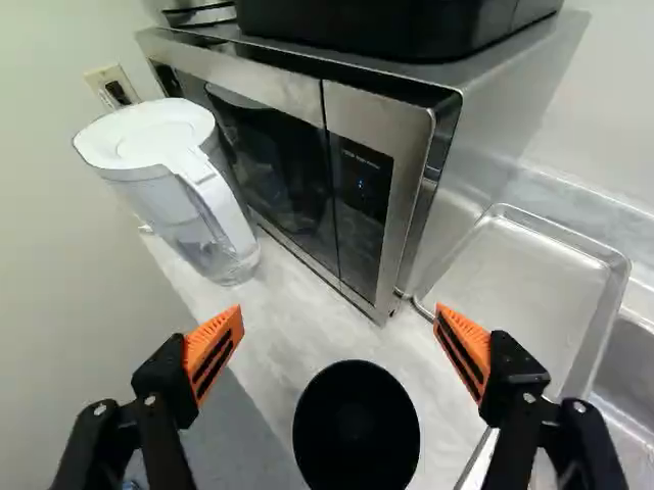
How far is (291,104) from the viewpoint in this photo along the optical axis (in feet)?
0.666

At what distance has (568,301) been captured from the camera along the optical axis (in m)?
0.390

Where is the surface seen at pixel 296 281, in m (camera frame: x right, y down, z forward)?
(-0.075, 0.048, 0.453)

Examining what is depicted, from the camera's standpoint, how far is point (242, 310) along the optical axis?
423 mm

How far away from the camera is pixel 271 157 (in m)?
0.295

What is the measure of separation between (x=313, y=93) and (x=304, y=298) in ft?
1.054

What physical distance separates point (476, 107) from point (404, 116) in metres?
0.062

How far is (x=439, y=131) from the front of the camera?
13.9 centimetres

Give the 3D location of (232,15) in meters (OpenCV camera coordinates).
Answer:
(-0.135, -0.310, 0.305)

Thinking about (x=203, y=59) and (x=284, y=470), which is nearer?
(x=203, y=59)

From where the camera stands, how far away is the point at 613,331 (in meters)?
0.378

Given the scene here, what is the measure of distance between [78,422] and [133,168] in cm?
22.9

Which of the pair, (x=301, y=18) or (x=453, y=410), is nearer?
(x=301, y=18)

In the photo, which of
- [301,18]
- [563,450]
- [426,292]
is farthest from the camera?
[426,292]

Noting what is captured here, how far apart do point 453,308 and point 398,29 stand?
0.365 metres

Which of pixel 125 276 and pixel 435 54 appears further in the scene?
pixel 125 276

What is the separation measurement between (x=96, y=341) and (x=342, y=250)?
84.3cm

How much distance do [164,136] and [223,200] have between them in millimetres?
114

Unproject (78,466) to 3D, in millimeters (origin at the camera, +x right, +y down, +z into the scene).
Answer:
(-89, 72, 78)

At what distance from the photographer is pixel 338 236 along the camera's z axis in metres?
0.290

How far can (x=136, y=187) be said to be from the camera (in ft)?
0.821

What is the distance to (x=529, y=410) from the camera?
98mm

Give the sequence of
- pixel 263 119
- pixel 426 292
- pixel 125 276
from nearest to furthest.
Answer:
pixel 263 119
pixel 426 292
pixel 125 276
